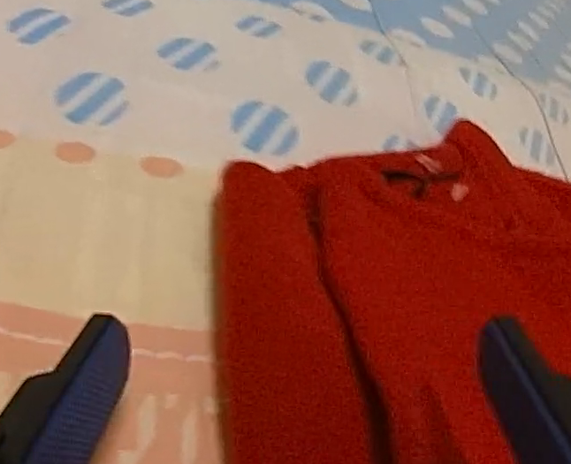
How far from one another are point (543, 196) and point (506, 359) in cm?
19.8

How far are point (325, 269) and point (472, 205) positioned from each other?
97 mm

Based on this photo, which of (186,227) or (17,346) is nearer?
(17,346)

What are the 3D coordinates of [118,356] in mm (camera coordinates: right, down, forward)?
(-37, 28, 116)

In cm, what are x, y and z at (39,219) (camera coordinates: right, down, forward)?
(-8.1, -0.3, 16.5)

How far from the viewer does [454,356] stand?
172mm

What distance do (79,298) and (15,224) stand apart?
3.4cm

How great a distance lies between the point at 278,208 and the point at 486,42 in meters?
0.319

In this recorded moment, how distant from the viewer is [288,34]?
0.972 ft

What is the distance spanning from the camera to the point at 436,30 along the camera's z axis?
38.6 cm

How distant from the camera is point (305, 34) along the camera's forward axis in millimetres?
304

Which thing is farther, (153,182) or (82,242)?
(153,182)

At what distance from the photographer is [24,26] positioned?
22.4 centimetres

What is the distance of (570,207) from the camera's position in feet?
0.899

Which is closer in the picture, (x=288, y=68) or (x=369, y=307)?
(x=369, y=307)

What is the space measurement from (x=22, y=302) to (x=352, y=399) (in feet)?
0.325

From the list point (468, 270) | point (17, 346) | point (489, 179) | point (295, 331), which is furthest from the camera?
point (489, 179)

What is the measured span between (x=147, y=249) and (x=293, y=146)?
8.9 cm

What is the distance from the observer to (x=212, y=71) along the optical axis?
0.248 metres

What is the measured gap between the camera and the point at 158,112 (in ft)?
0.712

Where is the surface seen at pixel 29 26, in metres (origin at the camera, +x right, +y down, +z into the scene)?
(-0.124, -0.096, 0.225)

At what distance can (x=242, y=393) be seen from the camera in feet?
0.475

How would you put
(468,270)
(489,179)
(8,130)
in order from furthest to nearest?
(489,179) → (468,270) → (8,130)
